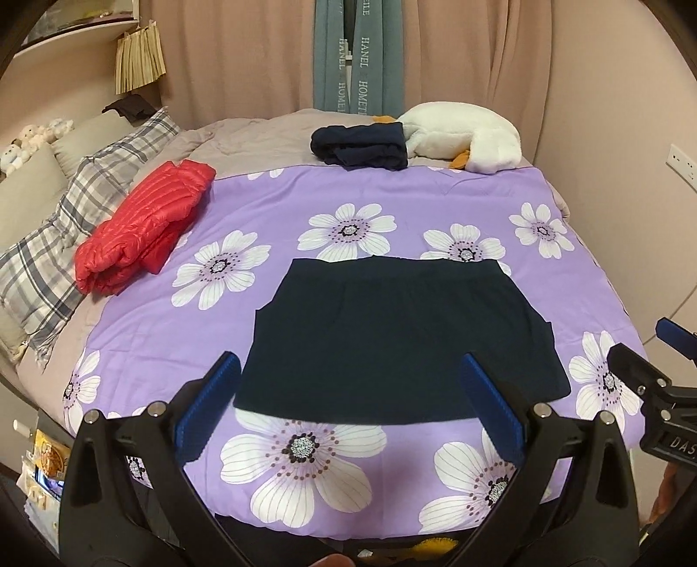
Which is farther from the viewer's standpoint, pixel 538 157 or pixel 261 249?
pixel 538 157

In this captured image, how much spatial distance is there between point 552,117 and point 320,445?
1867mm

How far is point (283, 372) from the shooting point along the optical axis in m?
0.409

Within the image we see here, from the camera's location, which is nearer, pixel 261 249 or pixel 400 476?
pixel 400 476

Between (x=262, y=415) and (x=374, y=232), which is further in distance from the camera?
(x=374, y=232)

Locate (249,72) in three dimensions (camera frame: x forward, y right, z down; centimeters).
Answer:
(108.1, -54.7, -112.4)

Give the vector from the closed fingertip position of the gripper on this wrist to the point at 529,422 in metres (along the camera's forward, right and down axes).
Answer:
(-0.070, 0.057, 0.011)

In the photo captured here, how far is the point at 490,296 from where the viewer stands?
49.7cm

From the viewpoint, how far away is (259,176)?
0.794 metres

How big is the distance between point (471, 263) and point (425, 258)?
0.109m

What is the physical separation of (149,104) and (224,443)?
1.668 metres

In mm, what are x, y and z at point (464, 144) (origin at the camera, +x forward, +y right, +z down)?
(780, 398, -455)

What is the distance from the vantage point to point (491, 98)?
1.110 metres

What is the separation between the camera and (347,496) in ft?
0.900

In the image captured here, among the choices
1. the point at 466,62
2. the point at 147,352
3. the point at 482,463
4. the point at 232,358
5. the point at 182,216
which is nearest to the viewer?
the point at 232,358

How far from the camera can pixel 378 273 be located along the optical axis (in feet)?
1.814

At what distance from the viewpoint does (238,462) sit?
0.303 meters

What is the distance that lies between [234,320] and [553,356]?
63.2 centimetres

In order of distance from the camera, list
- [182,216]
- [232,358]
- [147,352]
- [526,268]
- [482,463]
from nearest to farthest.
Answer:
[232,358], [482,463], [147,352], [526,268], [182,216]

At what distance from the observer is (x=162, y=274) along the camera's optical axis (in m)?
0.591

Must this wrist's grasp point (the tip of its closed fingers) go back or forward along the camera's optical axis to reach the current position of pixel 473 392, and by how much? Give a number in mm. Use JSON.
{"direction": "back", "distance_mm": 37}

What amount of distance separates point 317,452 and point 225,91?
1.702 metres

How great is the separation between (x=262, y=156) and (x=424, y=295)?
31.73 inches

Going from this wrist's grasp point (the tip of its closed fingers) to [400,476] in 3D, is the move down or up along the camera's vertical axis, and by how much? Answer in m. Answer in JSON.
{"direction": "down", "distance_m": 0.242}

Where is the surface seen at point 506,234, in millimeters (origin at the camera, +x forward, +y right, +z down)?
(663, 451, -120)

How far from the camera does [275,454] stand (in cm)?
31.8

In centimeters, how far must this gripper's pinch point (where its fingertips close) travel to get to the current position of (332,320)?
35.5
